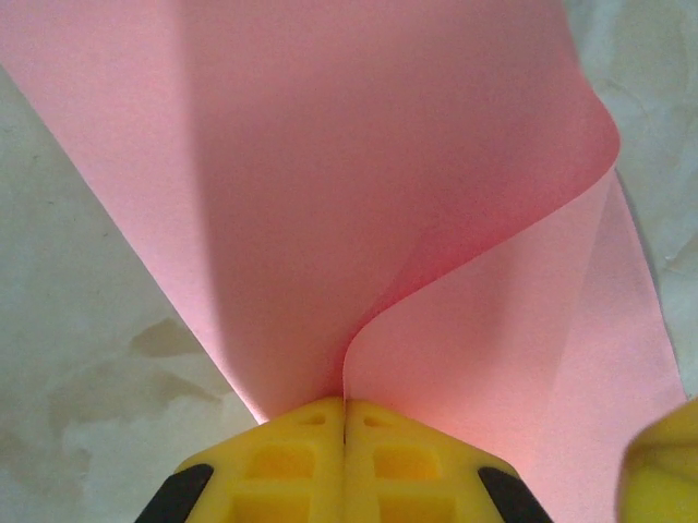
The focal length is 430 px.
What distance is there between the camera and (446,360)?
0.321ft

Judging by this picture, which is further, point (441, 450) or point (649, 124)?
point (649, 124)

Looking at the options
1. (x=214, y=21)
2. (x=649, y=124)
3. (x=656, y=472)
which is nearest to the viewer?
(x=656, y=472)

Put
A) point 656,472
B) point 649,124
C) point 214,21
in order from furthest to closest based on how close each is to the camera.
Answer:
point 649,124 → point 214,21 → point 656,472

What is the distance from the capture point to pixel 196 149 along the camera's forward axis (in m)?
0.08

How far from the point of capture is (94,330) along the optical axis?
0.260ft

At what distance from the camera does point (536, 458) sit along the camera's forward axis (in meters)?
0.11

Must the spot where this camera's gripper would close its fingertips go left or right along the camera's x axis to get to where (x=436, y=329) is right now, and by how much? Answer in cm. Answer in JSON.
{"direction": "right", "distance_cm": 2.0}

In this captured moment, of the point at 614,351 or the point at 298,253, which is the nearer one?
the point at 298,253

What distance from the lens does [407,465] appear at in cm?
7.2

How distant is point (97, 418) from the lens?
0.08 m

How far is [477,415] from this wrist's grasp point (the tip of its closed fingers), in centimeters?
3.3

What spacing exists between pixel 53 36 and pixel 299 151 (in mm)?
44

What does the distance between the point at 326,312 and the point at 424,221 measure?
0.03 metres

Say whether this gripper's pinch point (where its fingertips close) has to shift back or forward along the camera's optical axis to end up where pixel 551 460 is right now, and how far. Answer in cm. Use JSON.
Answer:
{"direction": "forward", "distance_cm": 1.8}

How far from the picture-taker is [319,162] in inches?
3.26

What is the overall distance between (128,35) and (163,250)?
0.121 feet

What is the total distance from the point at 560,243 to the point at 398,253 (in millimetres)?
40

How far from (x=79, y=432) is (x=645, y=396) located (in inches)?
5.40

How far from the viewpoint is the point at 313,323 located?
0.291 feet

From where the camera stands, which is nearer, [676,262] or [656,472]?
[656,472]

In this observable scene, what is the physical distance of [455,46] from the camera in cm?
8.5

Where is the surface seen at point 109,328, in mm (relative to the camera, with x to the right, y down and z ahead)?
(-43, 12, 80)

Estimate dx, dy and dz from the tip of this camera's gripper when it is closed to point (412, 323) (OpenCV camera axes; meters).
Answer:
(0.015, -0.022, 0.000)

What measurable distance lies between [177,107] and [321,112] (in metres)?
0.03

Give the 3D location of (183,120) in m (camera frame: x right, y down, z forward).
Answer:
(-0.028, -0.026, 0.076)

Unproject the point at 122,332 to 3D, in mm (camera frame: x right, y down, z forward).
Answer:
(-41, 13, 81)
